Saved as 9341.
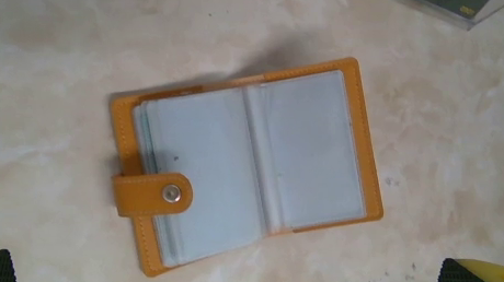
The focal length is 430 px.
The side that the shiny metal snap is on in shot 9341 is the left.
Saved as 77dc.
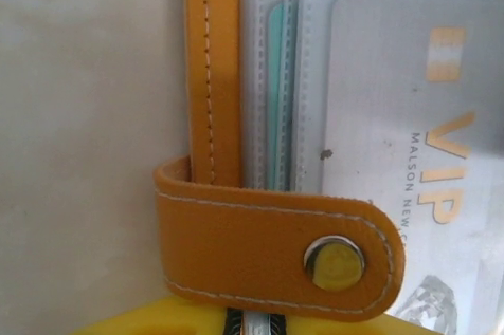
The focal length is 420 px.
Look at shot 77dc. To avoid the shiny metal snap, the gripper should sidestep left.
